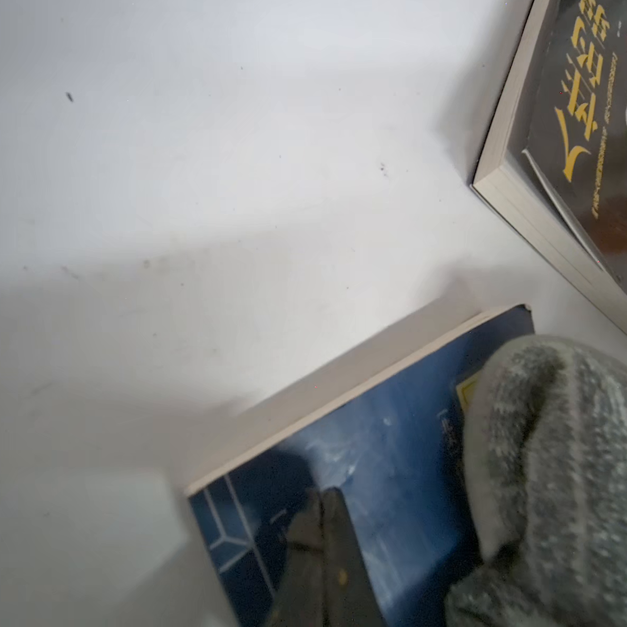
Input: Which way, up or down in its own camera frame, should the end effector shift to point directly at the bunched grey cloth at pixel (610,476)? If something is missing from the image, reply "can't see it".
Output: up
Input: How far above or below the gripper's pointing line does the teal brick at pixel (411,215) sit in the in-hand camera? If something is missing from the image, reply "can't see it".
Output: can't see it
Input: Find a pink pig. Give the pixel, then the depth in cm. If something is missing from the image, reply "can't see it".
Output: can't see it
